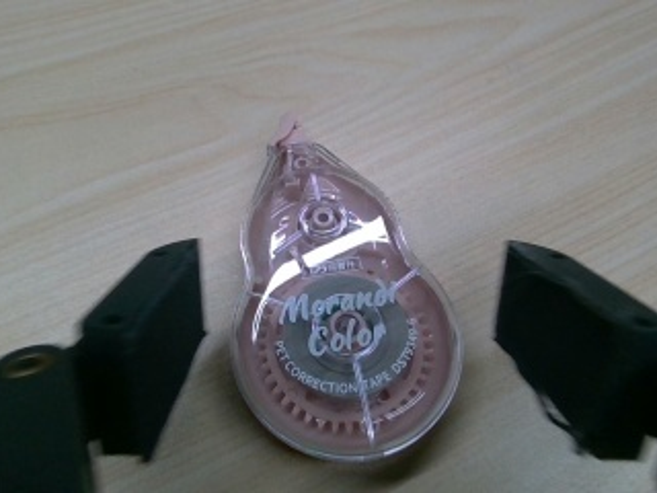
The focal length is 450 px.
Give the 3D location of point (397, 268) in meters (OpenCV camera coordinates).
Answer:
(0.014, 0.004, 0.090)

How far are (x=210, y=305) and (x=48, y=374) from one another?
0.05m

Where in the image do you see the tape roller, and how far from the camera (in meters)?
(343,335), 0.081 meters

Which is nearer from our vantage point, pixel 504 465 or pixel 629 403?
pixel 629 403

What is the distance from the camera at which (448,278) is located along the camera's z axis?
12.1 cm

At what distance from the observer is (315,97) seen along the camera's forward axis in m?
0.15

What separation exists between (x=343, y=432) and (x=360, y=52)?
0.13 m

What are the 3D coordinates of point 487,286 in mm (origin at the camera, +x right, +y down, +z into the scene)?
(42, 11, 120)

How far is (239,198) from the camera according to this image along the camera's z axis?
131 mm

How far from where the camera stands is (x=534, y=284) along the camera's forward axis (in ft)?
0.27

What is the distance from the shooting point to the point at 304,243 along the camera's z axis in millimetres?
94

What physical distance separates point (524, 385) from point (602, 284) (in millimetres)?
42

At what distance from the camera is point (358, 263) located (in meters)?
0.09

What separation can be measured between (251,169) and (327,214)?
0.05 metres

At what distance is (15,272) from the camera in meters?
0.12

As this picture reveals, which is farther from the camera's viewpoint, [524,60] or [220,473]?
[524,60]

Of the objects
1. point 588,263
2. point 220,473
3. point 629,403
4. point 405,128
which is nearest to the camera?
point 629,403

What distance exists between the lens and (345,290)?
85 millimetres
